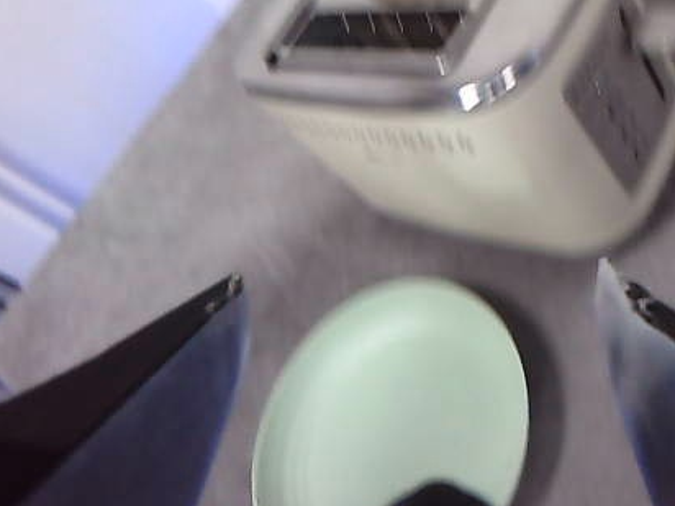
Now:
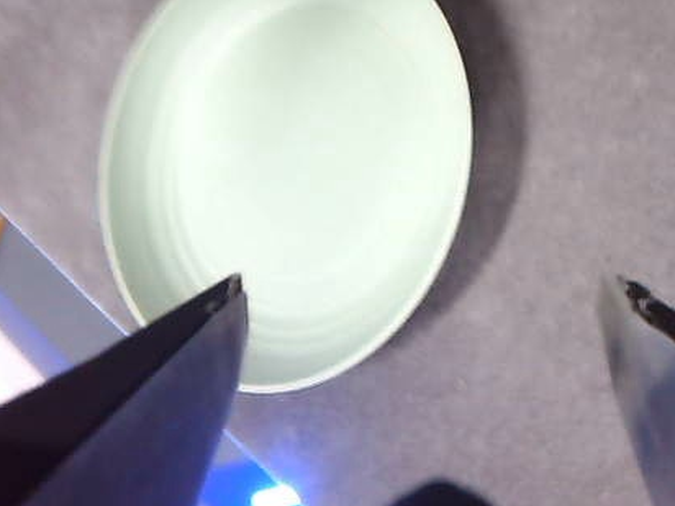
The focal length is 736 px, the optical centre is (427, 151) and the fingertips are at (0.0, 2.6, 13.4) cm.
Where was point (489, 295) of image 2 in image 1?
out of view
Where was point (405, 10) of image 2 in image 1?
[479, 328]
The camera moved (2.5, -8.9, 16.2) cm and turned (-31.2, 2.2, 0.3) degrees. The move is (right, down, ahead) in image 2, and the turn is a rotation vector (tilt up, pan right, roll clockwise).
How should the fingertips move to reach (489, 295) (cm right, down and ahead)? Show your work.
Match in image 1: out of view, so can't triangulate
Depth by eye: about 28.3 cm
Right of the camera = (x - centre x) * depth / focal length = (489 - 427) * 28.3 / 736 = 2.4 cm
Down from the camera = (y - centre y) * depth / focal length = (295 - 151) * 28.3 / 736 = 5.5 cm
Offset = (right, down, depth) - fingertips = (2.4, 5.5, 28.3) - (0.0, 2.6, 13.4) = (2.4, 2.9, 14.9) cm
Between the fingers? no
